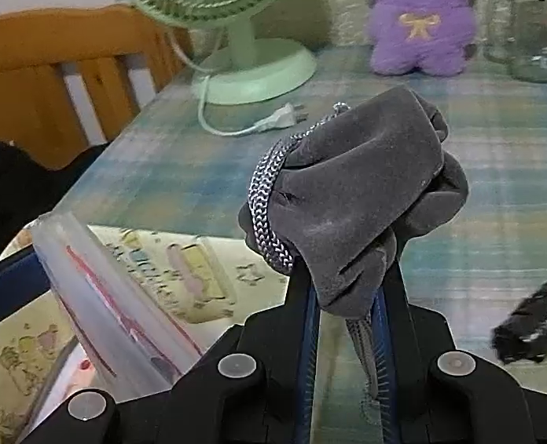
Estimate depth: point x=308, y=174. 11.9 cm
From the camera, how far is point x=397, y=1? 51.7 cm
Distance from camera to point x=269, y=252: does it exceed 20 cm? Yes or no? no
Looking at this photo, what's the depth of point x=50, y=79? 84.5 cm
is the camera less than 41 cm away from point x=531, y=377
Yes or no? yes
